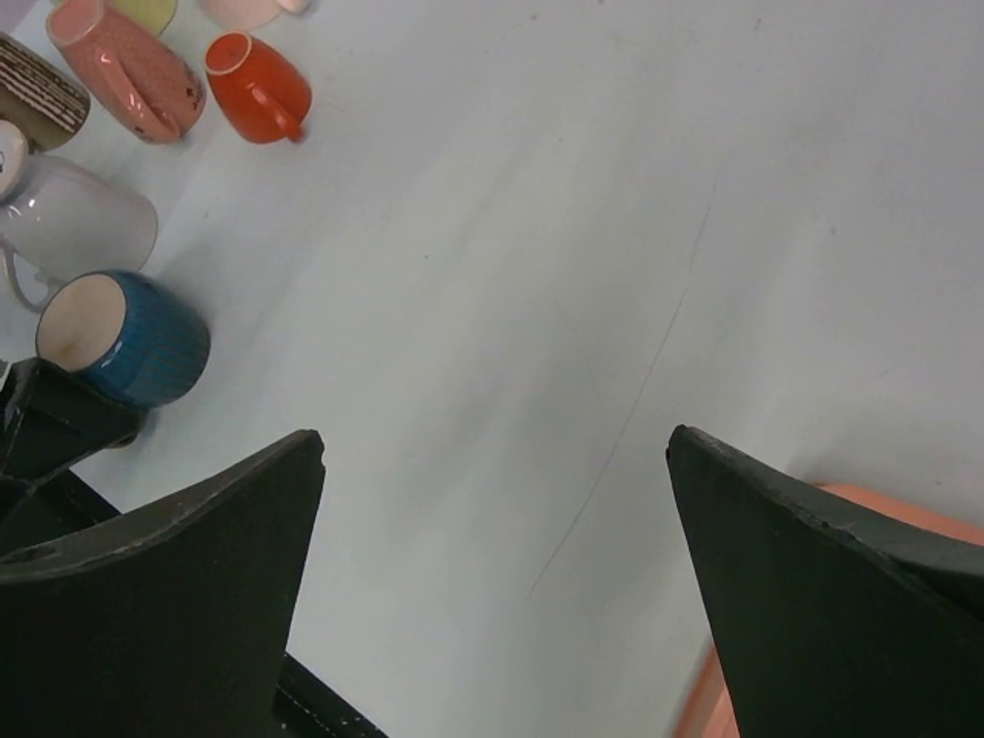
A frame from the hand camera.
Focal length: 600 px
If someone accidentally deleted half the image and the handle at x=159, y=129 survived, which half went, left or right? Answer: right
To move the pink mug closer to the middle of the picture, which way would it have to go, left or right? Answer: right
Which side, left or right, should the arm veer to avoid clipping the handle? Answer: right
